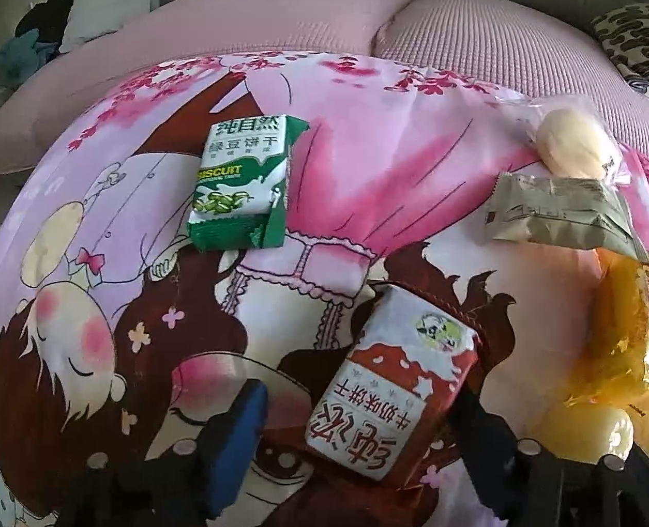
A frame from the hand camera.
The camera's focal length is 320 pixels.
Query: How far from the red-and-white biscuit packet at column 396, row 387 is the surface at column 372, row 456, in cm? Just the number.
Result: 2.4
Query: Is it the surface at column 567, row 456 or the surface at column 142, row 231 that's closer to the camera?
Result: surface at column 567, row 456
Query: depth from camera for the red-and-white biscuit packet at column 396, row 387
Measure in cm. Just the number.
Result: 9.3
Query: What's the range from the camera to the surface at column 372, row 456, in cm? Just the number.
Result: 8.5
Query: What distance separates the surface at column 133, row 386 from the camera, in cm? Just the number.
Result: 11.9
